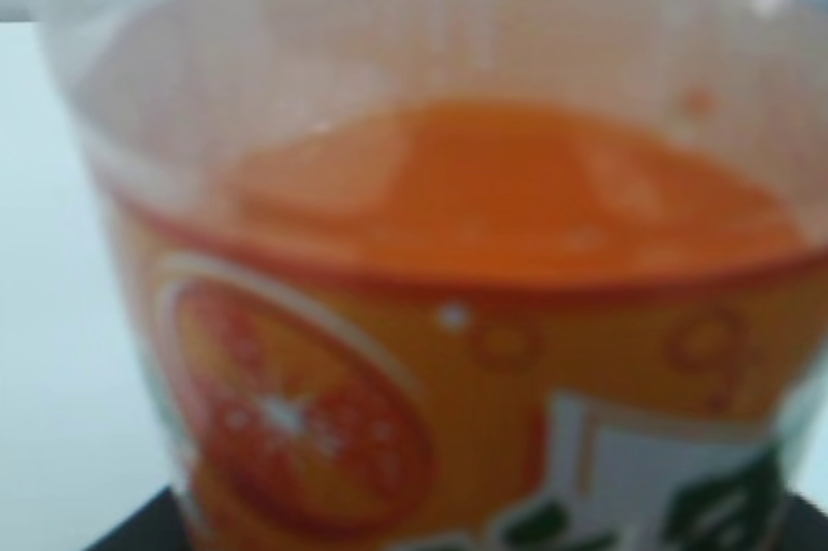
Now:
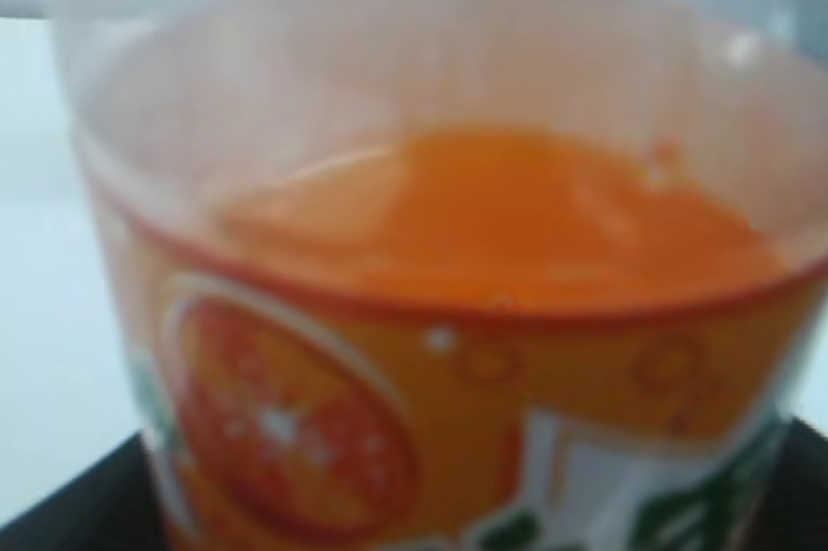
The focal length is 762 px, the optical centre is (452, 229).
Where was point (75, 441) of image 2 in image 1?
[104, 440]
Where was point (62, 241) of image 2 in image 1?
[84, 242]
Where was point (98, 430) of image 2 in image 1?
[126, 428]
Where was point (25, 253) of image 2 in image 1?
[48, 256]
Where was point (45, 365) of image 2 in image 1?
[72, 365]
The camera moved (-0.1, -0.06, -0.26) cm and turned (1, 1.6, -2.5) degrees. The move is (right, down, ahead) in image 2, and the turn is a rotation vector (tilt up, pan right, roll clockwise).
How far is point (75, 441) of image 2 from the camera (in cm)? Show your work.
In image 1: (104, 440)
Lens distortion: small
With the camera's turn undone = (104, 440) rotated by (-1, -1.6, 2.5) degrees = (67, 441)
Disparity in x = 67 - 75 = -8 px, too small to triangulate
Depth by eye ≈ 21.6 cm
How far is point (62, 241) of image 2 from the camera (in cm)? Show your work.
In image 1: (84, 242)
Lens distortion: small
With the camera's turn undone = (84, 242) rotated by (-1, -1.6, 2.5) degrees = (57, 239)
Disparity in x = 57 - 62 = -5 px, too small to triangulate
Depth by eye ≈ 29.7 cm
